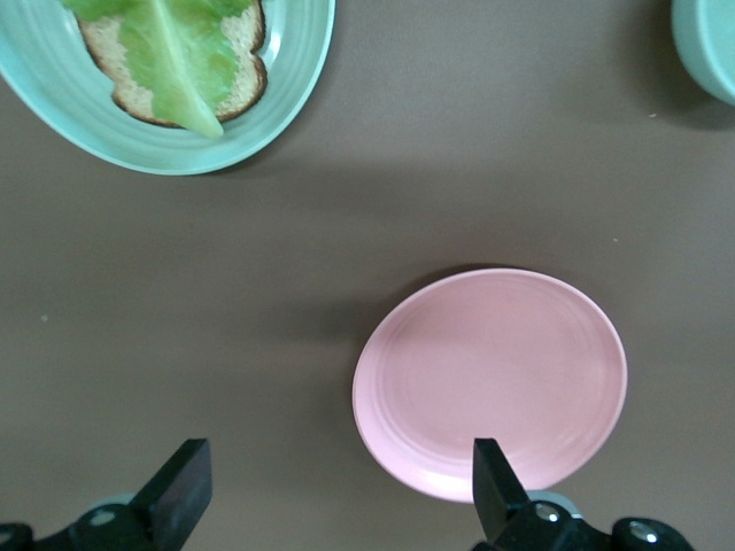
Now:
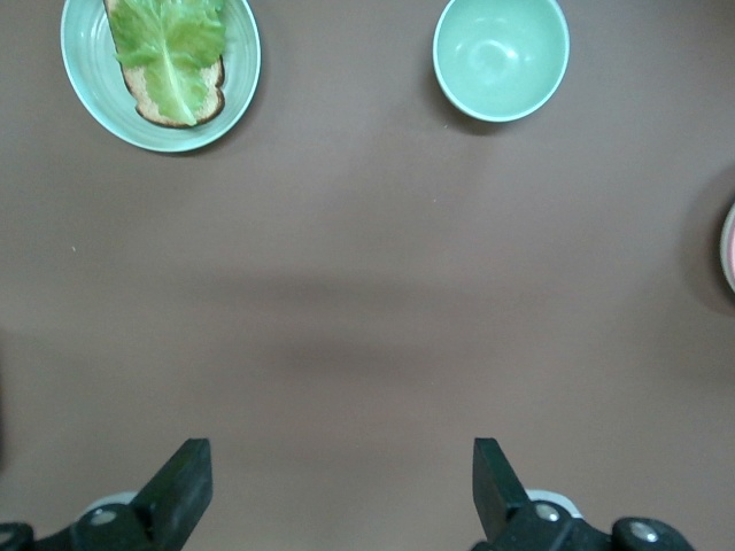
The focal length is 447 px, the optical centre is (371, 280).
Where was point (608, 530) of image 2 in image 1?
on the gripper
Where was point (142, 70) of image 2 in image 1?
[117, 25]
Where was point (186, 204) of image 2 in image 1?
[211, 251]
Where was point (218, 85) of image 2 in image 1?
[256, 49]
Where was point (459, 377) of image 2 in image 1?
[613, 479]
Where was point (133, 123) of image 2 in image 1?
[112, 120]
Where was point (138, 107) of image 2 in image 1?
[116, 94]
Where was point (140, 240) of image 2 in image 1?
[144, 304]
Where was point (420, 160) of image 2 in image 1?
[599, 174]
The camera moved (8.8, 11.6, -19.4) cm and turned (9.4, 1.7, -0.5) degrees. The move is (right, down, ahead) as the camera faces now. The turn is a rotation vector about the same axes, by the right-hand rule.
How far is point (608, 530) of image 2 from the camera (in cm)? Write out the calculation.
Same point in image 1: it moves with the camera, so can't triangulate
Depth by eye ≈ 57.7 cm
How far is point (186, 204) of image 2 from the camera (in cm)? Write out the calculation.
Same point in image 1: (211, 251)
Lens distortion: small
Corrected for the turn = (211, 251) rotated by (-9.4, -1.7, 0.5) degrees = (195, 323)
Parallax in y = 323 - 204 = 119 px
Pixels from centre = 323 - 280 = 43 px
Depth = (focal length · move down - pixels from centre · move ahead) / parallax = (447 · 11.6 - 43 · (-19.4)) / 119 = (5185.2 - (-834.2)) / 119 = 6019.4 / 119 = 50.6 cm
